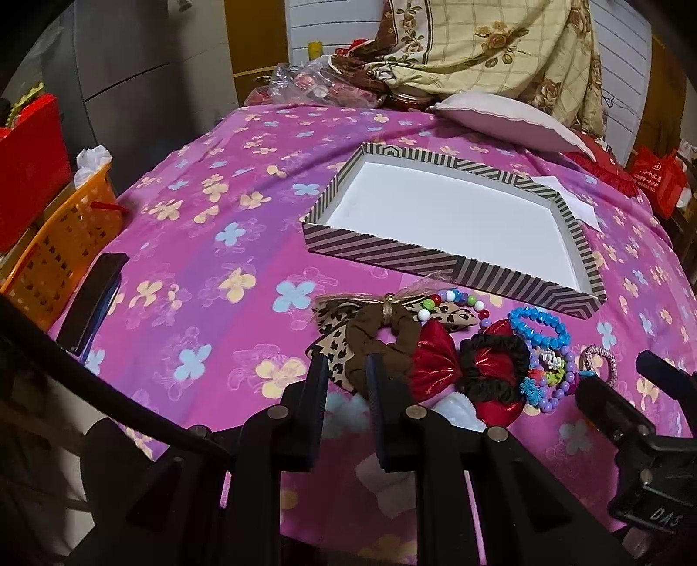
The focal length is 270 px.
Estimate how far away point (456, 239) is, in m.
0.282
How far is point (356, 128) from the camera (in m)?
0.532
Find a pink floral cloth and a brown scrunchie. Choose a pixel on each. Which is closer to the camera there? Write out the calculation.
Pink floral cloth: at (207, 331), depth ≈ 21.7 cm
Brown scrunchie: at (361, 329), depth ≈ 18.8 cm
Compare the depths: 18.8 < 21.7
Closer to the camera: brown scrunchie
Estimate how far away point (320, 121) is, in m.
0.569
